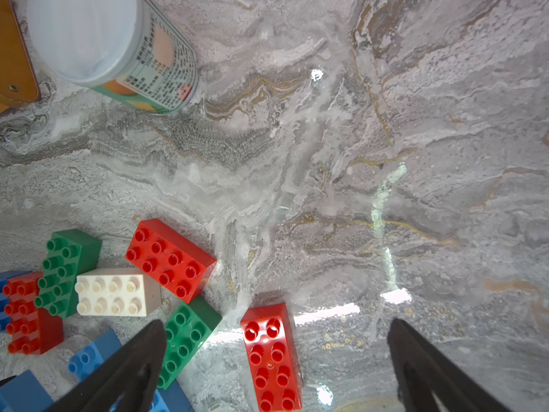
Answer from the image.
which is nearer, pixel <55, 261> or pixel <305, 32>
pixel <305, 32>

Give the depth of the cup near <105, 46> relative to the camera. Measure in millimetres. Digits only.
121

From this vantage point, how far off is the glossy bench near <337, 178>? Measure in millimetres. Digits only.
170

From the camera's viewpoint, is pixel <200, 273> closer in than pixel <96, 46>?
no

Tell me the distance between the camera and the red brick near <273, 356>. Measure in millimetres. Digits only.
162

Using depth, how far is pixel <421, 305> from the cup near <105, 46>? Measure in millimetres. Digits only.
244

